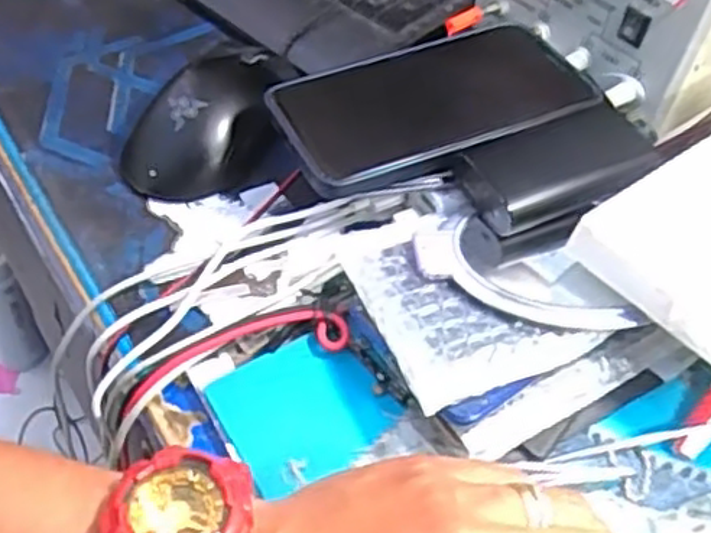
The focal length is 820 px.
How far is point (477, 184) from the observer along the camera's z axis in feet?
1.300

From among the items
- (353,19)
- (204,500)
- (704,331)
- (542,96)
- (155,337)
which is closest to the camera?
(204,500)

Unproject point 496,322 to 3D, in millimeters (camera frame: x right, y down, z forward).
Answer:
(57, 22, 356)

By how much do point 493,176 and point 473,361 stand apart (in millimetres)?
95

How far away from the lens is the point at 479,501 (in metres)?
0.291

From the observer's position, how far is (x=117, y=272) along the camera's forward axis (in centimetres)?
40.6

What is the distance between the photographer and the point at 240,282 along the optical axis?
405 millimetres

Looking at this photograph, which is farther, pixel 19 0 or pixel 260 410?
pixel 19 0

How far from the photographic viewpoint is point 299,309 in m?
0.381

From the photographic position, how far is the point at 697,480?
358mm

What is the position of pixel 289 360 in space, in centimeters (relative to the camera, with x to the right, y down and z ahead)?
(-3.1, 4.1, 37.7)

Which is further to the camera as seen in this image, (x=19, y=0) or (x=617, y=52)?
(x=19, y=0)

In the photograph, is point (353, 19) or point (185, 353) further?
point (353, 19)

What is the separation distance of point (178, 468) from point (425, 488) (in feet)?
0.280

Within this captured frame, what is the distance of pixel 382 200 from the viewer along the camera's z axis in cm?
41.8

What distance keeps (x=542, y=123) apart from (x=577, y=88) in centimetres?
3.7

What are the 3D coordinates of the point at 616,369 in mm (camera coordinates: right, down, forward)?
(109, 42, 372)

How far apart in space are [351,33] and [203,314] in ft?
0.720

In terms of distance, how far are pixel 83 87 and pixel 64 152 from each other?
5.7 centimetres

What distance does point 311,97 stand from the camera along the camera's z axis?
431mm

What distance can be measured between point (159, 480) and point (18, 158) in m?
0.244

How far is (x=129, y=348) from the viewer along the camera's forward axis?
380 millimetres

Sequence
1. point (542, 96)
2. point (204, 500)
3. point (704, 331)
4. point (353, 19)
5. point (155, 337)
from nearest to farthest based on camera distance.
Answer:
point (204, 500) < point (704, 331) < point (155, 337) < point (542, 96) < point (353, 19)
